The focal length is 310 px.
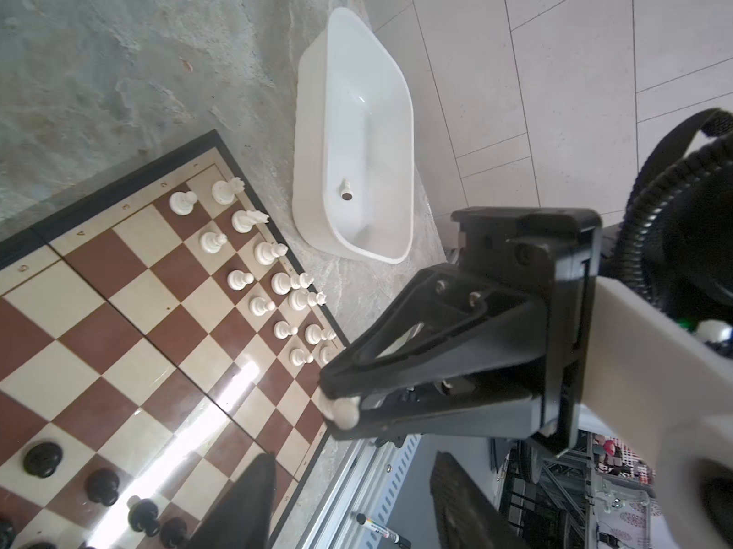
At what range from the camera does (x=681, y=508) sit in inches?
3.15

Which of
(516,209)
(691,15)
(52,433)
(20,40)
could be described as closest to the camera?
(516,209)

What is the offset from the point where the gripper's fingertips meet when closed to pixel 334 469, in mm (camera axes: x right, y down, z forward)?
(-34, 163, 265)

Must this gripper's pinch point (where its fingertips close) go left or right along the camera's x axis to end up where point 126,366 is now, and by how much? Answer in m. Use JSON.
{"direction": "left", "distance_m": 0.156}

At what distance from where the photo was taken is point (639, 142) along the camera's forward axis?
1.591ft

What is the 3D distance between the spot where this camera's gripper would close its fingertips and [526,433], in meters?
0.07

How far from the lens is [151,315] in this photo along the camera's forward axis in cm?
21.0

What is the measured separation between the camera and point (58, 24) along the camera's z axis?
0.663ft

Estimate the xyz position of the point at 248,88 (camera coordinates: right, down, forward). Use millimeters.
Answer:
(-118, -172, 312)

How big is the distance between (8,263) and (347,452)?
0.35m

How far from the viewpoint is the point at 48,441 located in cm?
16.2

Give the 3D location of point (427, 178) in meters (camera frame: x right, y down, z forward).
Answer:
(0.125, -0.185, 0.661)

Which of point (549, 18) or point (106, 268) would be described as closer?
point (106, 268)

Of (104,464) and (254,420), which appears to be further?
(254,420)

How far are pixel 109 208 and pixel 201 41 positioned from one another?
0.17 meters

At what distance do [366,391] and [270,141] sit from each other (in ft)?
0.97

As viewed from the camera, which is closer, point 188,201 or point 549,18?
point 188,201

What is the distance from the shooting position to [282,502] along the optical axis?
27.8 centimetres

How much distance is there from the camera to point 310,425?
0.31 metres

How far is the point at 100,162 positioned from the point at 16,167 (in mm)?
42

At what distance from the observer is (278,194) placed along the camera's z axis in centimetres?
32.8

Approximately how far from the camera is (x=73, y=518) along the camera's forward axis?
16.6cm

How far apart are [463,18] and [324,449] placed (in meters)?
0.61

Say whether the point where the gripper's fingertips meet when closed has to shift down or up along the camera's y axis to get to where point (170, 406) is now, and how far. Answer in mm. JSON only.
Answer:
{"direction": "down", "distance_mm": 34}

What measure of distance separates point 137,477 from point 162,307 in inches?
4.24

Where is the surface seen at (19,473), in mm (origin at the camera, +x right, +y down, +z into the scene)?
(-189, 101, 152)

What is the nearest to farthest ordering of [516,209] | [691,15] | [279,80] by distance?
[516,209]
[279,80]
[691,15]
